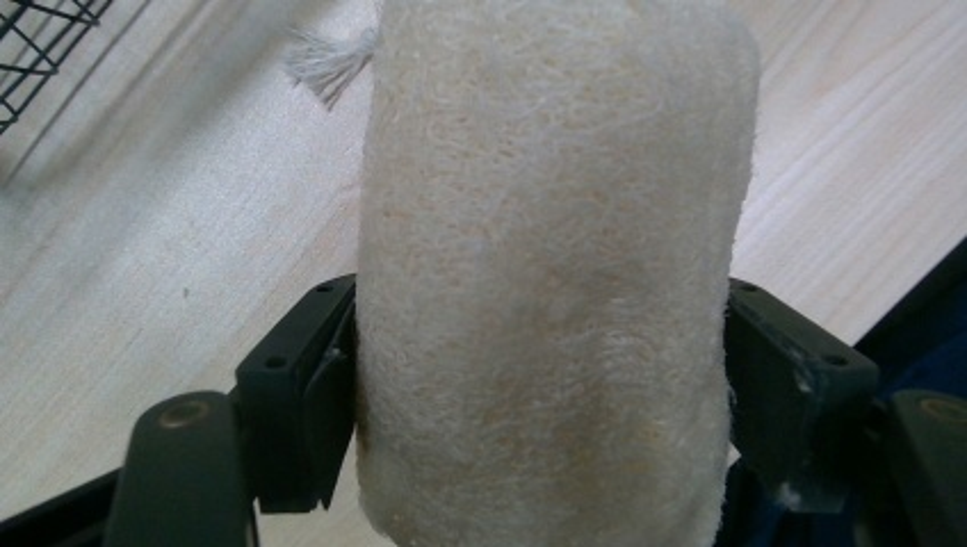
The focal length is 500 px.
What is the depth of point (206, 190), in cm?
11.9
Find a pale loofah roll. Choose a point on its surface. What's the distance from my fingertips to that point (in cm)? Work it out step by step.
Where the fingertips would meet: at (525, 306), depth ~ 11.4 cm
Pale loofah roll: at (559, 144), depth ~ 5.9 cm
Forward = object depth - fingertip depth = 5.9 - 11.4 = -5.5 cm
Right of the fingertips ~ -0.1 cm
Down from the fingertips ~ -2.3 cm
Total distance = sqrt(forward**2 + right**2 + down**2) = sqrt((-5.5)**2 + (-0.1)**2 + (-2.3)**2) = 6.0 cm
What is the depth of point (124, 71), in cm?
11.0
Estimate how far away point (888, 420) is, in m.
0.064
